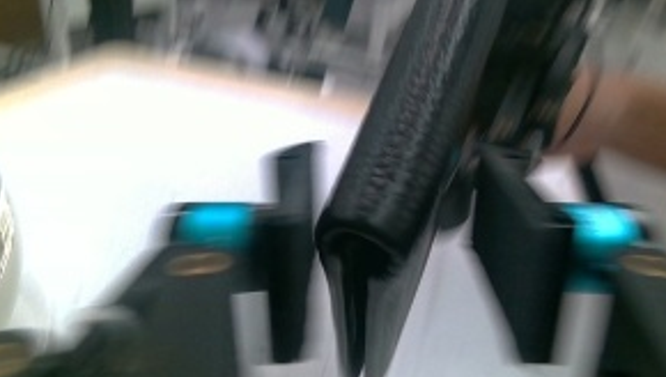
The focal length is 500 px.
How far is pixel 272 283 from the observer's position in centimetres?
8.9

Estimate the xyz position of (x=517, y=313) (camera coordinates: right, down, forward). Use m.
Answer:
(0.034, 0.023, 0.089)

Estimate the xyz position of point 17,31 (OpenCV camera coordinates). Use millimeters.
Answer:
(-1484, -741, 2373)

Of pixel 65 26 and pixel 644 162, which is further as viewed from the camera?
pixel 65 26

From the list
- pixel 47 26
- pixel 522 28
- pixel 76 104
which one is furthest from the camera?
pixel 47 26

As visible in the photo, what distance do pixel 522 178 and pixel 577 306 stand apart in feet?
0.087

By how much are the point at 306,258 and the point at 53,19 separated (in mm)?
2340

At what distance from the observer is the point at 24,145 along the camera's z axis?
1.447 ft

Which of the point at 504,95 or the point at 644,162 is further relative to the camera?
the point at 644,162

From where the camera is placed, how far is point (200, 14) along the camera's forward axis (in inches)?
111.27

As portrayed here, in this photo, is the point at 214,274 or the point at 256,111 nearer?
the point at 214,274

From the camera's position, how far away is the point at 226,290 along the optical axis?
0.068 metres

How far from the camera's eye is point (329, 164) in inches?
19.07

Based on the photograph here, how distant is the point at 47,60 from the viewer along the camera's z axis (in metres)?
2.085

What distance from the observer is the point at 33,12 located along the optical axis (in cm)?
240.9

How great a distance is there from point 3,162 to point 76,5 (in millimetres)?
2009

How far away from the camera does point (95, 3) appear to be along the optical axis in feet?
4.545

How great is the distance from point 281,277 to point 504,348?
248 millimetres

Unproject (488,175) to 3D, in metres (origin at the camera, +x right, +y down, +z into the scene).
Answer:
(0.032, -0.003, 0.102)

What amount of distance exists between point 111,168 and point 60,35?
78.38 inches

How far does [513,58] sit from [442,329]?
163 millimetres

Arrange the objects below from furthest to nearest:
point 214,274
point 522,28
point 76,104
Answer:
point 76,104, point 522,28, point 214,274

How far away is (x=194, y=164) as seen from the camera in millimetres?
450
